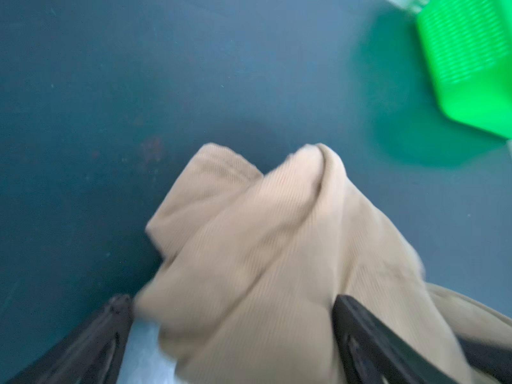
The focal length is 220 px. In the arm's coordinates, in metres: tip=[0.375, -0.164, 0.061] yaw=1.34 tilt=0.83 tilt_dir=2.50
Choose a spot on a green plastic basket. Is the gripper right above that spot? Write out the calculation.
Green plastic basket: at (481, 37)
Spot straight below the gripper: (233, 309)
Gap right in the picture ≈ 0.319 m
Gap up in the picture ≈ 0.260 m
Picture right, in the arm's axes = (cos(yaw), sin(yaw)) = (cos(1.34), sin(1.34)) = (0.229, 0.973)
Picture up, in the arm's axes = (-sin(yaw), cos(yaw)) = (-0.973, 0.229)
Move = gap right * picture right + gap up * picture up = 0.319 * (0.229, 0.973) + 0.260 * (-0.973, 0.229) = (-0.180, 0.370) m
Target = tip + move = (0.375, -0.164) + (-0.180, 0.370) = (0.195, 0.206) m
Length of the move = sqrt((-0.180)^2 + 0.370^2) = 0.411 m
Lined up (within 0.02 m)? 0.411 >= 0.02, so no
